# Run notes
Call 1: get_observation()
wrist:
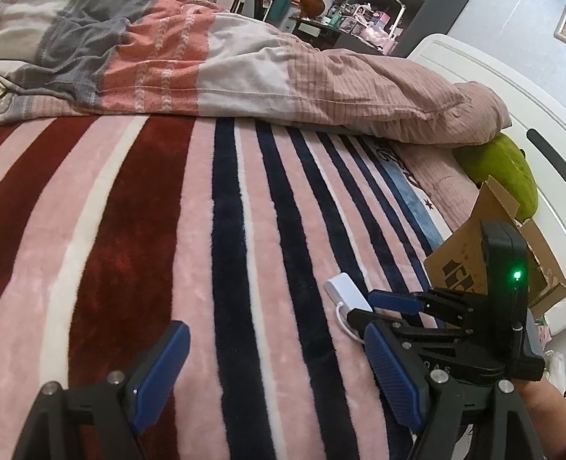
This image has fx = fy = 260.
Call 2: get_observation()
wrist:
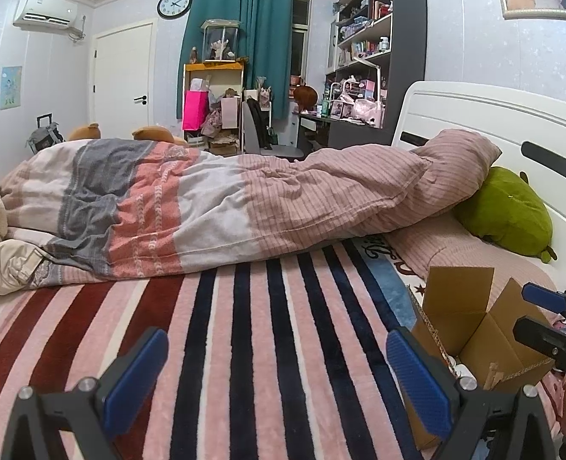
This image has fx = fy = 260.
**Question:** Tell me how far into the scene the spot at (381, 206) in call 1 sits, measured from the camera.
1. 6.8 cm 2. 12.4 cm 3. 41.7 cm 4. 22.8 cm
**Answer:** 3. 41.7 cm

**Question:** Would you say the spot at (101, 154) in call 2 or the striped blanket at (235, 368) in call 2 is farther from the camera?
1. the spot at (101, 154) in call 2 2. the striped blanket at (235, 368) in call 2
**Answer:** 1. the spot at (101, 154) in call 2

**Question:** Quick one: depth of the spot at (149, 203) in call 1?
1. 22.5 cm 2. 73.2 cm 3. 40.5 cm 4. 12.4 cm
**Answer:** 1. 22.5 cm

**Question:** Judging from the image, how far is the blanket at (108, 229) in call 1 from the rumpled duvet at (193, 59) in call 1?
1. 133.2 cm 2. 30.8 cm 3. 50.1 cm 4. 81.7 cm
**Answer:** 2. 30.8 cm

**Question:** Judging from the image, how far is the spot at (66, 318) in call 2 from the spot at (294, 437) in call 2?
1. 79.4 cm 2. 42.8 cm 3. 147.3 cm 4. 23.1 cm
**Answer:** 2. 42.8 cm

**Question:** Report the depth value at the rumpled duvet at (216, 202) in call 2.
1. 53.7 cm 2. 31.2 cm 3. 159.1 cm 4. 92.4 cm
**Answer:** 1. 53.7 cm

